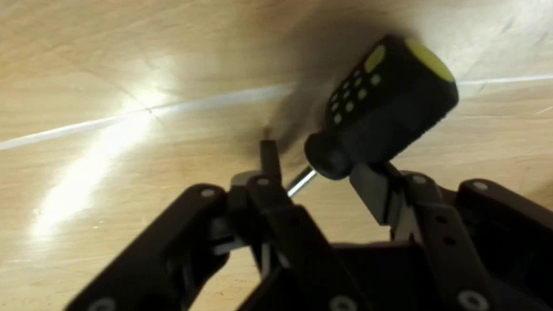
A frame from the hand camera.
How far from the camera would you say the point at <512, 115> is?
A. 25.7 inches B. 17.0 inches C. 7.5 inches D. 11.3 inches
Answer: C.
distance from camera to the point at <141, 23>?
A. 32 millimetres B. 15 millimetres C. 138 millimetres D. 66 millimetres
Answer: C.
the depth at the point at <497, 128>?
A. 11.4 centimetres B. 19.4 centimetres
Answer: B.
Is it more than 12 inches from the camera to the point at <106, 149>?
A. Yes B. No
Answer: B.
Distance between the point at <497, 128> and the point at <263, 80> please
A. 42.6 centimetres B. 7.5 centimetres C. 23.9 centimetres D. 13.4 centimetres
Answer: D.
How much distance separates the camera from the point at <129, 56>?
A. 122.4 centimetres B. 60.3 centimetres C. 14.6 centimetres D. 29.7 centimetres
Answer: C.
